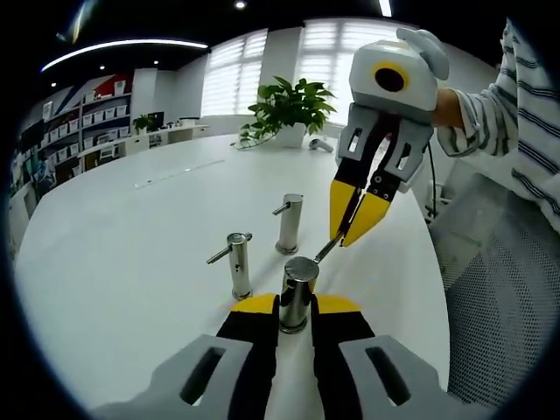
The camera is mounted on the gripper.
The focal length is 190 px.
Say which is nearer to the lens: the spot at pixel (167, 245) or the spot at pixel (239, 85).
Answer: spot at pixel (167, 245)
What's the distance to the spot at pixel (166, 283) from the camera position (cm)? Round it.
Answer: 14
So which is further, the spot at pixel (199, 231) or the spot at pixel (374, 352)?
Answer: spot at pixel (199, 231)
